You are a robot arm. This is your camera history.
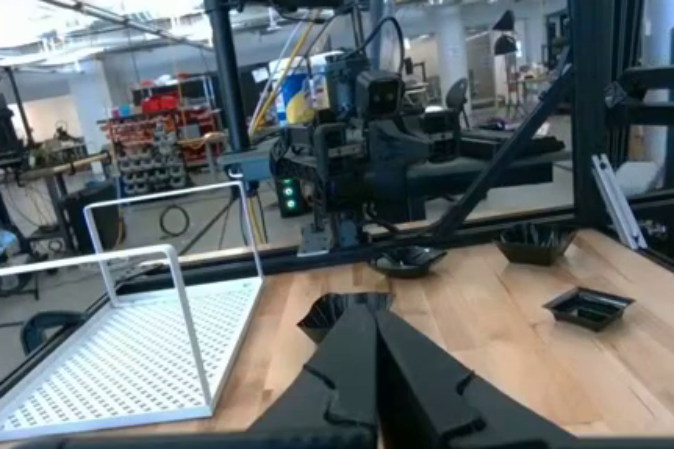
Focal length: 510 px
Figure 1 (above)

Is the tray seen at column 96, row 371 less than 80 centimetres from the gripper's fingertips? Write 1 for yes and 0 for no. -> 1
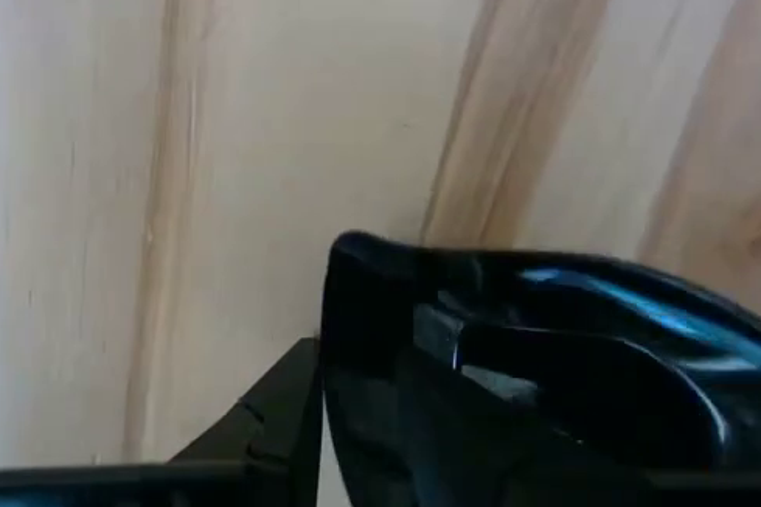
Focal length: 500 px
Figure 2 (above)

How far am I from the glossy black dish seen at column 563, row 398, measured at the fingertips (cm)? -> 4.3 centimetres
